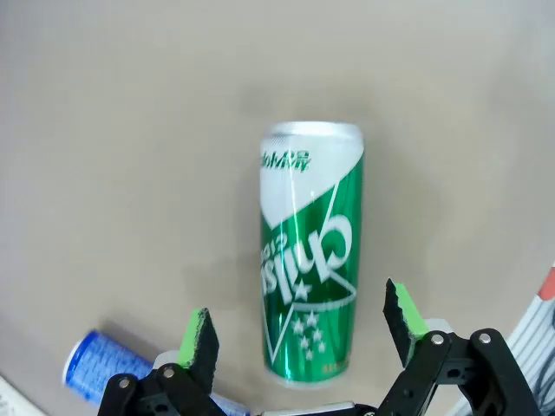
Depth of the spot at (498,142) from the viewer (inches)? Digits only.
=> 6.9
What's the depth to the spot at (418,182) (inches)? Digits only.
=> 7.2
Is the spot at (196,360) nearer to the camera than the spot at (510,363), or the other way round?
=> spot at (510,363)
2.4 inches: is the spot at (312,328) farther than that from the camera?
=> yes
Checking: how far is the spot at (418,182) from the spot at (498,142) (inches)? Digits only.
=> 2.8
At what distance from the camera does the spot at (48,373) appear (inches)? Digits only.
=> 8.8
